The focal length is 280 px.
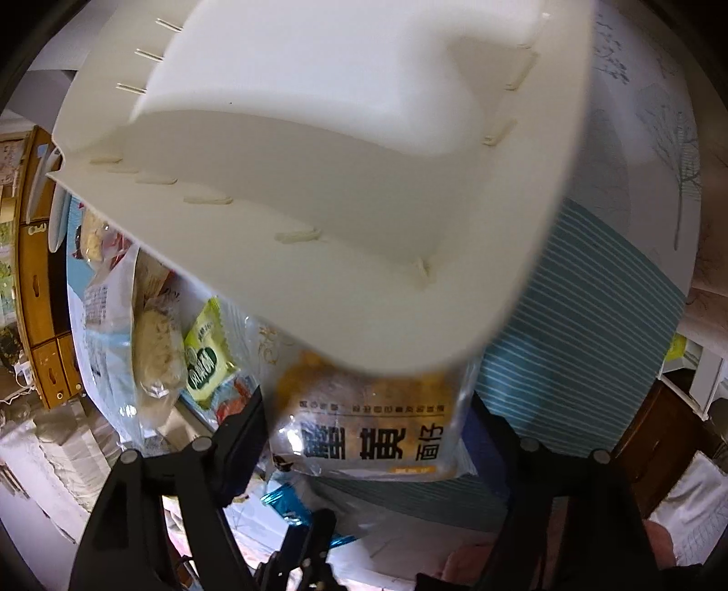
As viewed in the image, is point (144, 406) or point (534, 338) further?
point (144, 406)

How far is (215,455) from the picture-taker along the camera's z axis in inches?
2.67

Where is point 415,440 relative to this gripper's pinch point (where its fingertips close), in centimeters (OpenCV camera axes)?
(1.7, 1.0, -3.6)

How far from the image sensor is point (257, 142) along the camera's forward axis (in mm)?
114

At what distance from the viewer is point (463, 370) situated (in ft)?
0.29

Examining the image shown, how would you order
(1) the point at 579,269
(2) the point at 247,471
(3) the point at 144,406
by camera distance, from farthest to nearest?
(3) the point at 144,406
(1) the point at 579,269
(2) the point at 247,471

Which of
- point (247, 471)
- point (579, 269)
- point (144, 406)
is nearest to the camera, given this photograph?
point (247, 471)

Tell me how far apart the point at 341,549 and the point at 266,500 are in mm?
90

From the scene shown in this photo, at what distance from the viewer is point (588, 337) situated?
10.3 cm

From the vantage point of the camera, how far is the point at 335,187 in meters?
0.11

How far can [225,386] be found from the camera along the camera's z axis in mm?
160

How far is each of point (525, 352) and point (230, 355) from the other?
0.16 meters

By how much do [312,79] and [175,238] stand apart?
0.10 meters

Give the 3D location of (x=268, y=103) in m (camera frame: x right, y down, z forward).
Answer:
(-0.050, -0.108, 0.107)

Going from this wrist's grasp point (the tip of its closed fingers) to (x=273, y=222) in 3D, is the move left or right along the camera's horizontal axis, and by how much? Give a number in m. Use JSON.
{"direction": "left", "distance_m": 0.044}

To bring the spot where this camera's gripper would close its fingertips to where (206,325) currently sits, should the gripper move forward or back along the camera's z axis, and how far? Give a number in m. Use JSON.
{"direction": "forward", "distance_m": 0.023}

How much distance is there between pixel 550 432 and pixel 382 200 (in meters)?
0.15

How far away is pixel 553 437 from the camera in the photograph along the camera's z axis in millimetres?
119

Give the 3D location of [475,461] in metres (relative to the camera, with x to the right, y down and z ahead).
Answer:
(0.040, 0.054, 0.085)

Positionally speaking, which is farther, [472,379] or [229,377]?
[229,377]

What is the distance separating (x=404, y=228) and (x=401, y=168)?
2.6 centimetres

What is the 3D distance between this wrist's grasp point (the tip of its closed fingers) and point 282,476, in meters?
0.12

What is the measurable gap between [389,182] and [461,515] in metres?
0.21

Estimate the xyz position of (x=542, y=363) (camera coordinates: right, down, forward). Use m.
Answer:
(0.084, 0.024, 0.112)

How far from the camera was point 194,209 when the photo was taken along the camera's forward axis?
12.3cm

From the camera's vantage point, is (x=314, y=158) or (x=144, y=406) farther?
(x=144, y=406)

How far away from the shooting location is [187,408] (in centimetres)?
18.5
